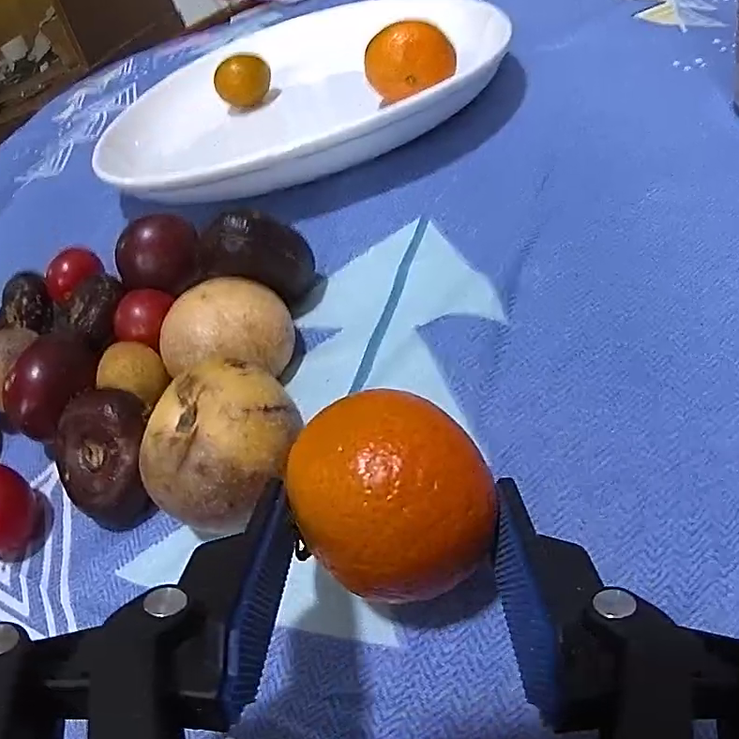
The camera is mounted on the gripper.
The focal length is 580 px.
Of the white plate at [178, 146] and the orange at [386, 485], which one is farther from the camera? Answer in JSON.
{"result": "white plate"}
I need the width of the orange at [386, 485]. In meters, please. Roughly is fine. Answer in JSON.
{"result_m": 0.04}
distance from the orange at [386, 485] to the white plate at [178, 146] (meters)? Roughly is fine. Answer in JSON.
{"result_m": 0.32}
